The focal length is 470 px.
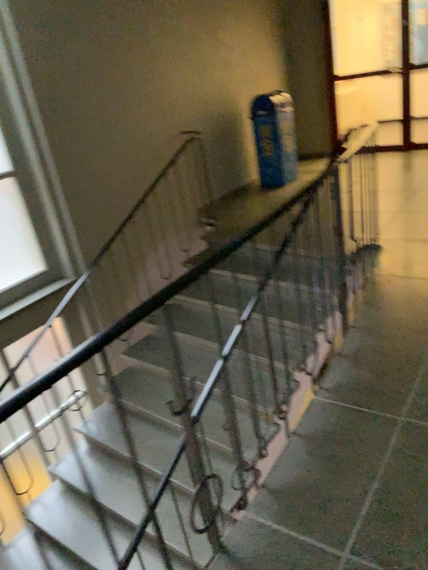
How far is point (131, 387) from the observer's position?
397 centimetres

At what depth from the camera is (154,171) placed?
15.7ft

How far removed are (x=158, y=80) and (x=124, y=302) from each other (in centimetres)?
226

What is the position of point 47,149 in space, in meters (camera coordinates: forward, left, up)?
(3.76, 1.32, 1.03)

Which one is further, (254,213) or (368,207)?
(254,213)

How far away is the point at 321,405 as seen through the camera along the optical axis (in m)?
2.08

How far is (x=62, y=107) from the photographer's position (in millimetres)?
3811

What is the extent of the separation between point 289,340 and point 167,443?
3.74 feet

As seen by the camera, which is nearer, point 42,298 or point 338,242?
point 338,242

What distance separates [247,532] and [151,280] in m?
3.06

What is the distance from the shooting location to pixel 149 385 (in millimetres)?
3885

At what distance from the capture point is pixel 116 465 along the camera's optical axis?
355 cm

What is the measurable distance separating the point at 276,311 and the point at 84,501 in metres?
1.98

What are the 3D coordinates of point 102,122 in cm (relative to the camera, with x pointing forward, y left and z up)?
(417, 98, 138)

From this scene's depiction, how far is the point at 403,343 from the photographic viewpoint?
2428 millimetres

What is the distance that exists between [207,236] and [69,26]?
2142 mm

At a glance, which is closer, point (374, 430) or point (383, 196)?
point (374, 430)

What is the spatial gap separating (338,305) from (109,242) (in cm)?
244

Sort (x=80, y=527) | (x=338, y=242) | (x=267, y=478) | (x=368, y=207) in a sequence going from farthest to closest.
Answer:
(x=368, y=207), (x=80, y=527), (x=338, y=242), (x=267, y=478)

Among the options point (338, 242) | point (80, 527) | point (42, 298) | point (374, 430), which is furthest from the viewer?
point (42, 298)

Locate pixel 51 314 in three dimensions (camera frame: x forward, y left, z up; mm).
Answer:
(3961, 1357, -296)

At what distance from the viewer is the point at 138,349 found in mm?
4078

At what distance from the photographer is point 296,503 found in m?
1.64
